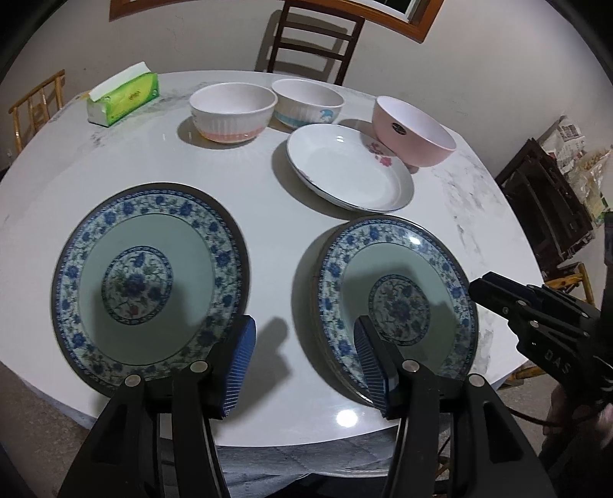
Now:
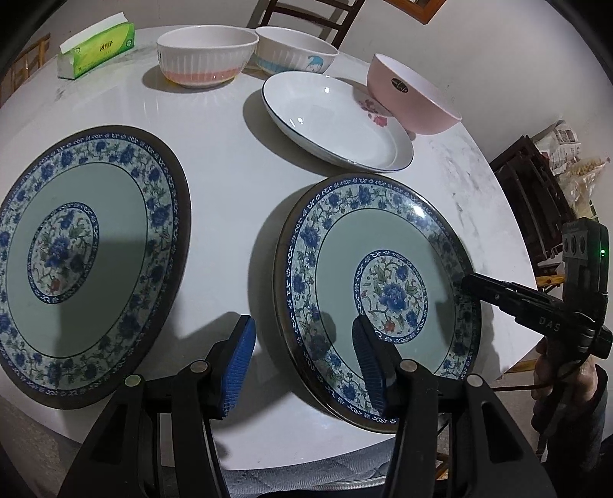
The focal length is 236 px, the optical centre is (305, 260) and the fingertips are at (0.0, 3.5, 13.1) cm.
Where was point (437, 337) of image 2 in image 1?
[439, 340]
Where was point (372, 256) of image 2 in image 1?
[382, 280]
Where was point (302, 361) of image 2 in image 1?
[332, 357]
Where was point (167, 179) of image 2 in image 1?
[225, 230]
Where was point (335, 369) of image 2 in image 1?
[357, 363]
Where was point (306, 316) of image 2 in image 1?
[334, 326]
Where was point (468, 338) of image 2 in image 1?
[467, 340]
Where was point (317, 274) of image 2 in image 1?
[341, 296]
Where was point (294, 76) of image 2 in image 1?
[310, 129]
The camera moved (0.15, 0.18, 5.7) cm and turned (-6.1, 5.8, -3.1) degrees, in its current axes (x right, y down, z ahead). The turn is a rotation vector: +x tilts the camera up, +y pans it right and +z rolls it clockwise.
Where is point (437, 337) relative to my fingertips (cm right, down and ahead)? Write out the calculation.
Same point in image 1: (439, 340)
Lens distortion: too large to triangulate
Estimated depth ~ 16.6 cm
Right of the camera ~ 11.0 cm
Down from the camera ~ 6.4 cm
Offset = (right, down, depth) - fingertips = (11.0, 6.4, 16.6) - (0.0, 3.5, 13.1) = (11.0, 2.9, 3.5) cm
Is that point where the fingertips would close? no
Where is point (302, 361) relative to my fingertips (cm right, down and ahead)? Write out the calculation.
Same point in image 1: (332, 357)
Lens distortion: small
Without the rotation = (332, 357) rotated by (6.1, -5.8, 3.1) degrees = (303, 329)
Shift in y = 329 - 361 = -32 px
Pixels from centre = 329 - 260 = 69 px
Depth = (focal length * move down - pixels from centre * move ahead) / shift = (236 * 0.18 - 69 * 5.7) / (-32) = (42.48 - 393.3) / (-32) = -350.82 / (-32) = 11.0 cm
Right of the camera ~ -0.2 cm
Down from the camera ~ 5.0 cm
Offset = (right, down, depth) - fingertips = (-0.2, 5.0, 11.0) - (0.0, 3.5, 13.1) = (-0.2, 1.5, -2.1) cm
Is that point where the fingertips would close? yes
